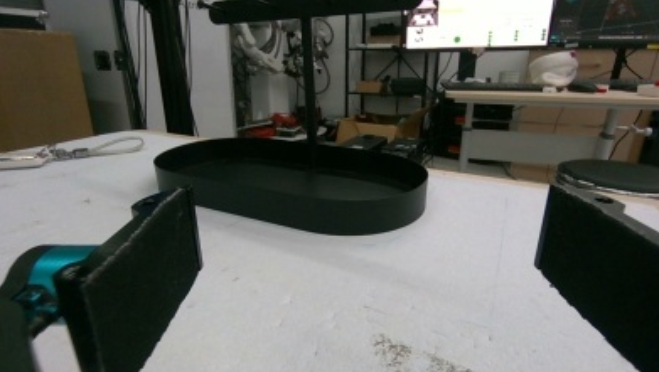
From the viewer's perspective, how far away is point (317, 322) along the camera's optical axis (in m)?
0.194

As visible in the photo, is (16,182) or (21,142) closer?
(16,182)

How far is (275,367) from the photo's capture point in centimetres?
16.5

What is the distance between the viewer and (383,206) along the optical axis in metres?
0.282

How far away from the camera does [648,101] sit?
1229 mm

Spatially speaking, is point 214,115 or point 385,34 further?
point 385,34

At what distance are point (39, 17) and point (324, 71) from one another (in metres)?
2.286

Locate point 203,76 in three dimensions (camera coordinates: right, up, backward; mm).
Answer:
(-749, 650, -2162)

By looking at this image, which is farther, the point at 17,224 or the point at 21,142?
the point at 21,142

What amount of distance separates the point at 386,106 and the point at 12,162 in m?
3.274

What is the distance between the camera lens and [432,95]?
329.1 centimetres

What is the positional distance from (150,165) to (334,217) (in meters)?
0.302

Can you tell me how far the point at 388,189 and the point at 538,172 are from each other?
234.1 centimetres

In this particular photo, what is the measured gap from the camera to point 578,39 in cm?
153.9

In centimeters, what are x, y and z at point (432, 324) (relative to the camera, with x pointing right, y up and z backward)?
(5.4, -7.2, -19.1)

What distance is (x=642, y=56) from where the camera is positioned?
1.983 m

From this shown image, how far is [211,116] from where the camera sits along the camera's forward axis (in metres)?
2.256

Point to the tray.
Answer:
(297, 187)
